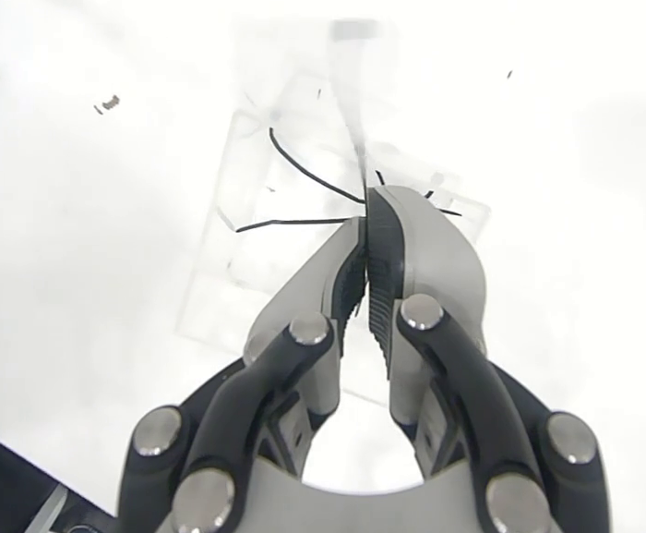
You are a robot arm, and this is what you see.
As the crow flies, the surface at column 448, row 446 to the surface at column 409, row 143 is 12 cm.
Measured in 3D, the distance from the surface at column 110, row 18 to the surface at column 401, row 94 is 12 cm.
Out of the surface at column 557, row 147 and the surface at column 59, row 120, closest to the camera is the surface at column 557, row 147.
The distance between the lens and the surface at column 401, row 94 is 16 cm.
The z-distance from the camera to the surface at column 600, row 199 is 16 cm.
